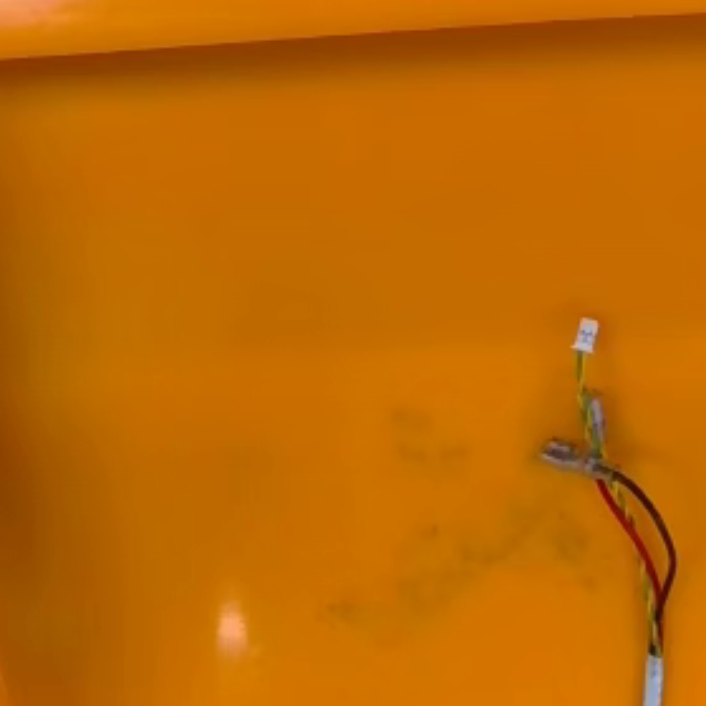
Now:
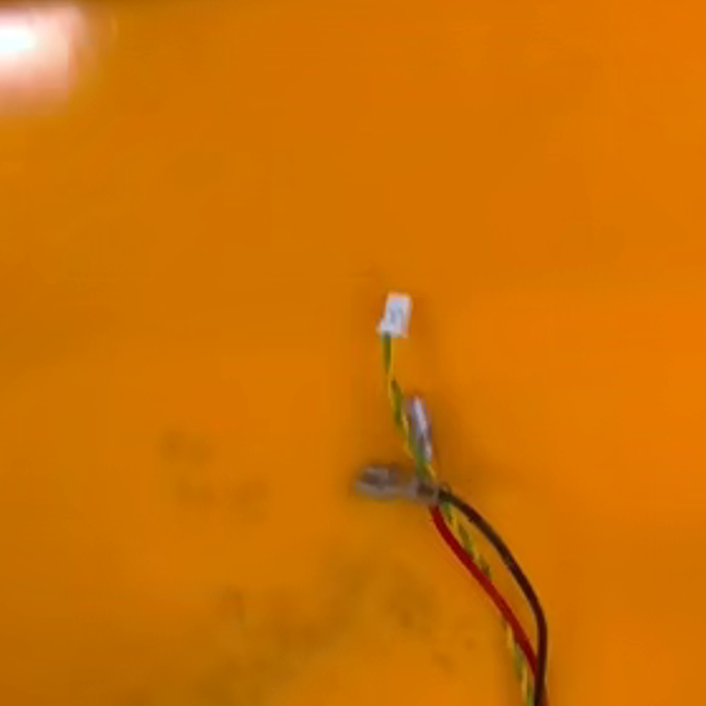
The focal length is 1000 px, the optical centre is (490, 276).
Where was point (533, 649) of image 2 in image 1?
[660, 579]
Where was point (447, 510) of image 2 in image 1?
[612, 482]
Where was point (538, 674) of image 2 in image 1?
[661, 597]
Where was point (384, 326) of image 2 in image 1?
[577, 344]
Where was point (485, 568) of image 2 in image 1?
[631, 521]
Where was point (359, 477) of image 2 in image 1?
[544, 450]
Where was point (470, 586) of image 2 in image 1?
[617, 531]
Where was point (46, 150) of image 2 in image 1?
[317, 187]
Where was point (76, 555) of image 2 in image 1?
[313, 492]
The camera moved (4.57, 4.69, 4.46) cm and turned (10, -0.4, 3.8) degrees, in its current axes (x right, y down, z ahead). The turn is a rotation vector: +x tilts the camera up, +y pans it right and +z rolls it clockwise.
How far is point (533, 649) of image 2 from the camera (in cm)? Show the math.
Same point in image 1: (660, 579)
Lens distortion: small
Without the rotation = (660, 579) rotated by (-10, 0.4, -3.8) degrees = (707, 769)
Parallax in x = 707 − 533 = 174 px
Pixels from centre = 707 − 490 = 217 px
Depth = (focal length × move right − pixels from centre × move ahead) / parallax = (1000 × 4.57 − 217 × 4.46) / 174 = (4570 − 967.82) / 174 = 3602.18 / 174 = 20.7 cm
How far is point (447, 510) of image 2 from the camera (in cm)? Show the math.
Same point in image 1: (612, 482)
Lens distortion: small
Without the rotation = (612, 482) rotated by (-10, 0.4, -3.8) degrees = (646, 663)
Parallax in x = 646 − 447 = 199 px
Pixels from centre = 646 − 490 = 156 px
Depth = (focal length × move right − pixels from centre × move ahead) / parallax = (1000 × 4.57 − 156 × 4.46) / 199 = (4570 − 695.76) / 199 = 3874.24 / 199 = 19.5 cm
